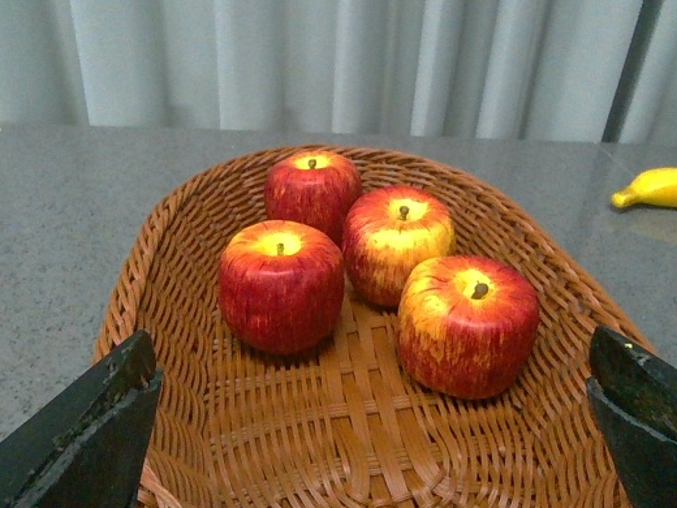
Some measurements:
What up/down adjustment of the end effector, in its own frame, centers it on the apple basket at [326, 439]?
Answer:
down: 14cm
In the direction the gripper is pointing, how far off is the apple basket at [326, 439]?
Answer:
9cm
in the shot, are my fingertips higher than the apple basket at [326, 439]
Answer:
yes
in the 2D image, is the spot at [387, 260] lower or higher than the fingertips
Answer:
higher
